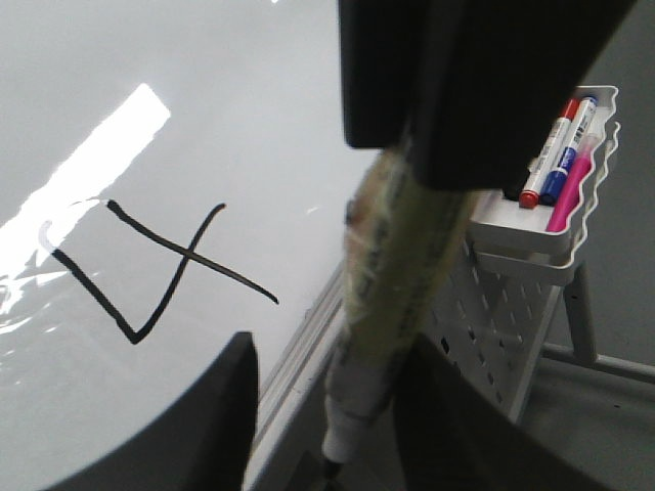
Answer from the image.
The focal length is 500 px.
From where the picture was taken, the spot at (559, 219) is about 0.420m away.
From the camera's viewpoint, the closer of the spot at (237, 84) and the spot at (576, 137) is the spot at (237, 84).
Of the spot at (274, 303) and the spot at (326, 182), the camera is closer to the spot at (274, 303).
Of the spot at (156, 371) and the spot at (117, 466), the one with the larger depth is the spot at (156, 371).
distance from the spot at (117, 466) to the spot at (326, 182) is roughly 0.210m
